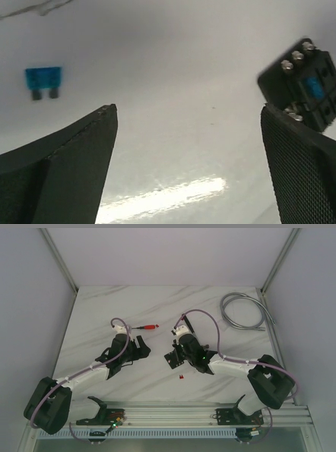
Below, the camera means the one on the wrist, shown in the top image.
* **the loose fuse at x=42, y=80 lateral offset from jaws:** Left: 7.9 cm
* **axial distance tip to the loose fuse at x=42, y=80:** 2.5 cm
